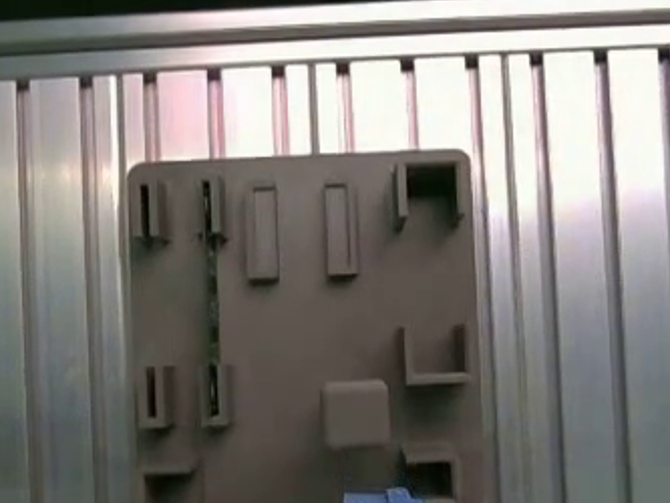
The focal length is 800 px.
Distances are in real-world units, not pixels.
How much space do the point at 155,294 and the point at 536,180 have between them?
24.1cm

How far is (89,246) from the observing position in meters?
0.494

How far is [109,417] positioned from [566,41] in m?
0.363

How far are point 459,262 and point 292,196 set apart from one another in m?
0.107

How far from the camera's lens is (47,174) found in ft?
1.643

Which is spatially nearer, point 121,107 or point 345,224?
point 345,224

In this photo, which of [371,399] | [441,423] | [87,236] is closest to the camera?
[371,399]

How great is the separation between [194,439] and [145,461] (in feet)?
0.103

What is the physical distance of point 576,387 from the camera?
0.474 metres

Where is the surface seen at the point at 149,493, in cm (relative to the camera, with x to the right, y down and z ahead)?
(-10.4, 13.6, 43.7)

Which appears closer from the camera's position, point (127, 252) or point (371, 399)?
point (371, 399)

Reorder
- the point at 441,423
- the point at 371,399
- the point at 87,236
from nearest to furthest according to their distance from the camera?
the point at 371,399
the point at 441,423
the point at 87,236

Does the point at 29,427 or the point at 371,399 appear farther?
the point at 29,427

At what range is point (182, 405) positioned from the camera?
1.525ft

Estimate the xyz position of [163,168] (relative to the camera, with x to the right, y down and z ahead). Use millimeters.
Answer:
(-103, -49, 491)

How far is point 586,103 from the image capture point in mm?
499

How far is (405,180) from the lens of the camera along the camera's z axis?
1.489 ft

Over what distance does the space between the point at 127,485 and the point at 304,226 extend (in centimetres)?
19.0

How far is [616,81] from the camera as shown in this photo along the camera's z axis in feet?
1.642

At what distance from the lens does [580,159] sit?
0.494 metres

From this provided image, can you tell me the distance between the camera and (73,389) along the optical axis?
0.482 metres

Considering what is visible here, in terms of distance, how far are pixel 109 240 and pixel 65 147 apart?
0.209ft

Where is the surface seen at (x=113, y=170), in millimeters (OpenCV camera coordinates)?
(-135, -49, 500)
